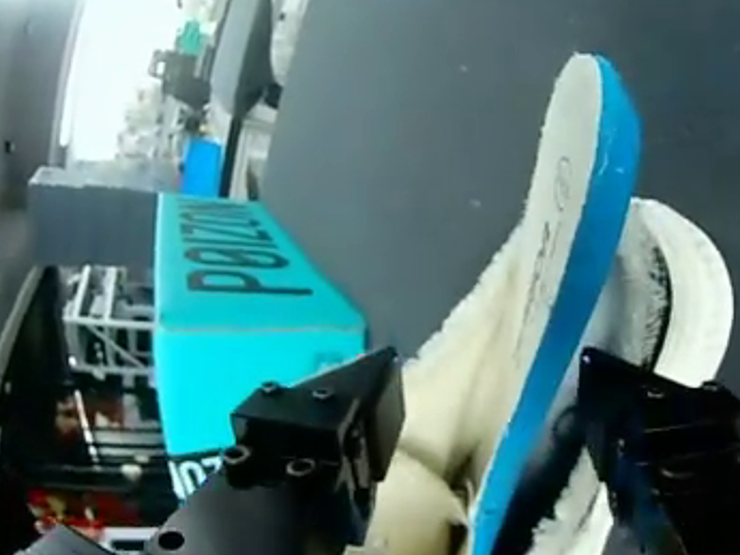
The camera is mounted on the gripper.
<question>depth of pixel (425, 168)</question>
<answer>Pixel (425, 168) sits about 27.5 cm away.</answer>
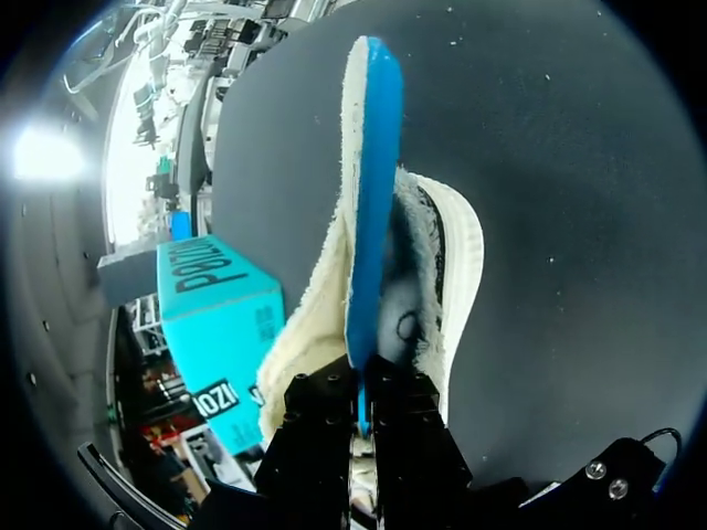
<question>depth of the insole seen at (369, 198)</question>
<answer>The insole seen at (369, 198) sits about 7.8 cm away.</answer>
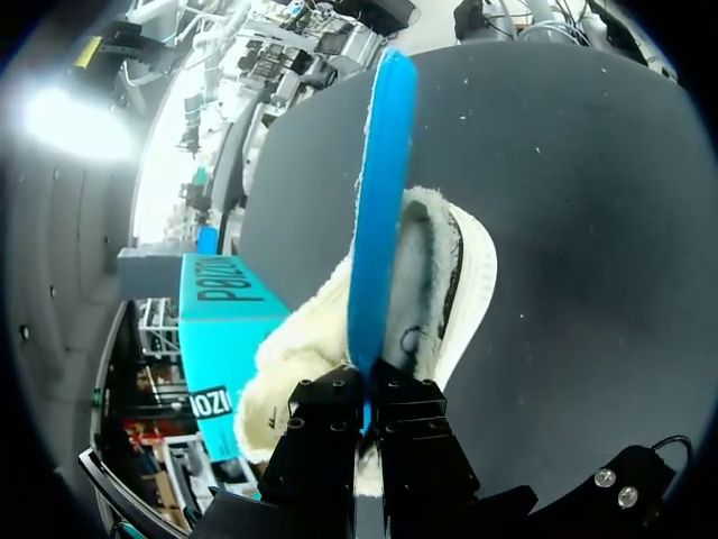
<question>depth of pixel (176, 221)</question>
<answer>Pixel (176, 221) sits about 347.0 cm away.</answer>
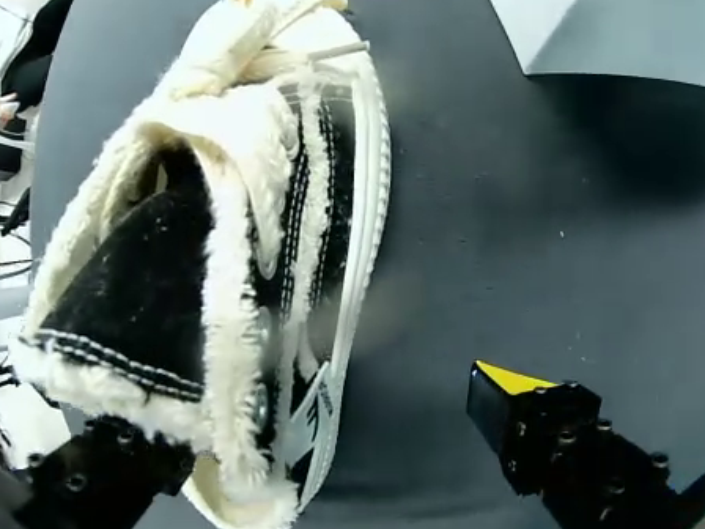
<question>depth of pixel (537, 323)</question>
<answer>Pixel (537, 323) sits about 14.1 cm away.</answer>
